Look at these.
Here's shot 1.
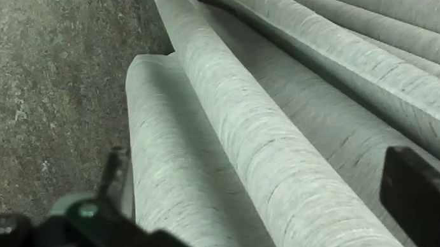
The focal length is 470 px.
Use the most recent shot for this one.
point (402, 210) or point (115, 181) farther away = Point (402, 210)
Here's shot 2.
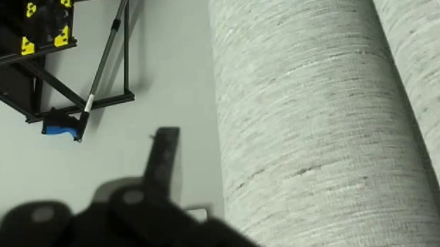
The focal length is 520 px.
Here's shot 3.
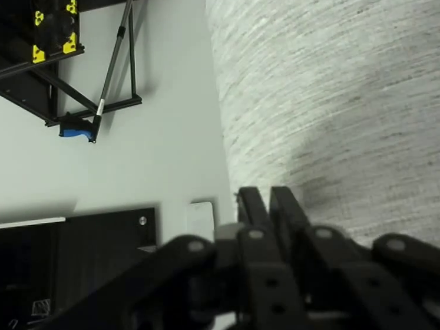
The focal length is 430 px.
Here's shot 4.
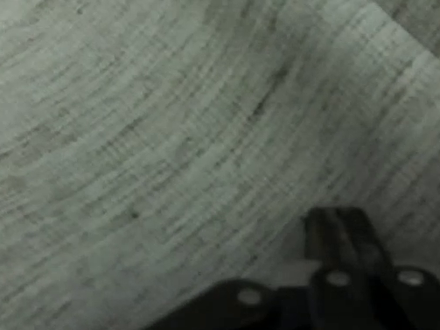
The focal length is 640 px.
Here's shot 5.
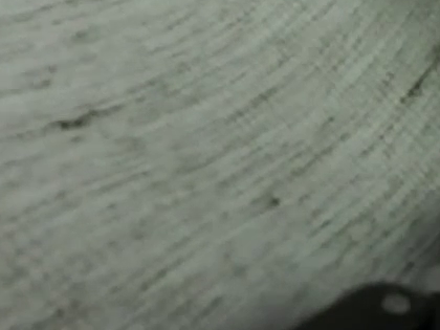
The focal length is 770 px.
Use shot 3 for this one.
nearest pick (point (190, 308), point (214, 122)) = Point (190, 308)
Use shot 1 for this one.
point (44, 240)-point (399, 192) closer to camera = Point (44, 240)
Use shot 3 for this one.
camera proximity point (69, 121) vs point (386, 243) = Point (386, 243)
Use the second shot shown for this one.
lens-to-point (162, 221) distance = 10.7 cm
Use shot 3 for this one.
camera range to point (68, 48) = 121.4 cm
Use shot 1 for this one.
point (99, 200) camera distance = 12.0 cm
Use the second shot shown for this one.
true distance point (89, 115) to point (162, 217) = 165.0 cm
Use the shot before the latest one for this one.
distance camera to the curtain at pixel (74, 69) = 18.2 cm
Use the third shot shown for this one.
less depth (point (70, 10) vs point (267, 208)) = Point (267, 208)
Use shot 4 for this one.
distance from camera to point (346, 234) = 14.9 cm
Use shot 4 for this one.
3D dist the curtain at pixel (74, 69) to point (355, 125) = 8.1 cm
